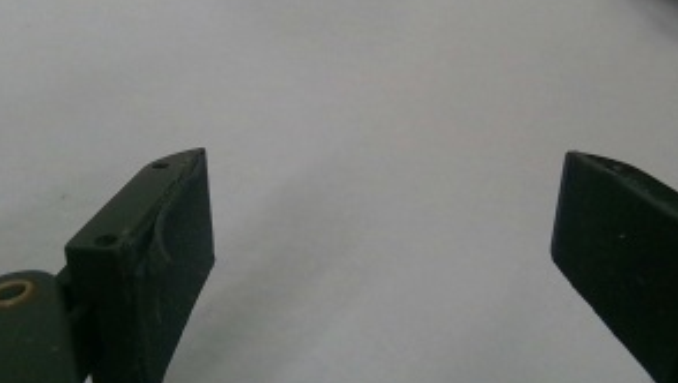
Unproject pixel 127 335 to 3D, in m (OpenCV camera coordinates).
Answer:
(-0.029, 0.020, 0.068)

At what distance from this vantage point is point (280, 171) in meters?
0.170

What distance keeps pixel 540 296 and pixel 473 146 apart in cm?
6.6

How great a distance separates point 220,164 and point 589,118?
0.629ft

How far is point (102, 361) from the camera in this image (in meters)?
0.070

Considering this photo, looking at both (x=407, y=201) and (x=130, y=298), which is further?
(x=407, y=201)

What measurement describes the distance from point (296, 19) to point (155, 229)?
0.161m

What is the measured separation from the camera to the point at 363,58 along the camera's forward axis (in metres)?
0.215

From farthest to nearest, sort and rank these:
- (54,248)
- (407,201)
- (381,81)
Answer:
(381,81), (407,201), (54,248)

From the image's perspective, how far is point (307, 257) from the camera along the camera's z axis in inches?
6.22

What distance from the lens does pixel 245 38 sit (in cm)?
19.6

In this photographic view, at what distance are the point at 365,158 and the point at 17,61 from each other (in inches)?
4.72

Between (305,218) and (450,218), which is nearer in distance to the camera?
(305,218)

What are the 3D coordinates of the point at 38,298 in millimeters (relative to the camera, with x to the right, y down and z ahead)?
(-38, 14, 63)

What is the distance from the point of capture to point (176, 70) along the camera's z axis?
0.176 metres

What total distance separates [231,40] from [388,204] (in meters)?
0.088

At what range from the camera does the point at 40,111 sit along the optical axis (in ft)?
0.490

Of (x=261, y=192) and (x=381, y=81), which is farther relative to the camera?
(x=381, y=81)

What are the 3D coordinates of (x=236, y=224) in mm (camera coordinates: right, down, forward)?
(-32, 10, 155)

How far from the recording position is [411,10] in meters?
0.247

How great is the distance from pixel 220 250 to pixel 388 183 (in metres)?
0.068

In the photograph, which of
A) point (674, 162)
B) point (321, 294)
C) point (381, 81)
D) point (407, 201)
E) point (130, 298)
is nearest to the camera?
point (130, 298)

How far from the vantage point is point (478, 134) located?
0.713ft
